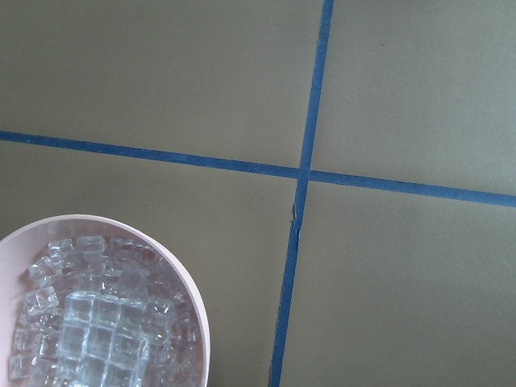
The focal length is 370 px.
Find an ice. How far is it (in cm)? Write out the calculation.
Pixel: (18, 362)
Endpoints: (9, 367), (30, 367)
Apparent span = 30 - 9 = 21 px
Physical span ~ 1.9 cm
Distance from the camera = focal length * physical span / apparent span = 370 * 1.9 / 21 = 33.5 cm
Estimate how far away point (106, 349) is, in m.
0.304
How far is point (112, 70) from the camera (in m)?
0.390
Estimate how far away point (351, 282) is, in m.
0.345
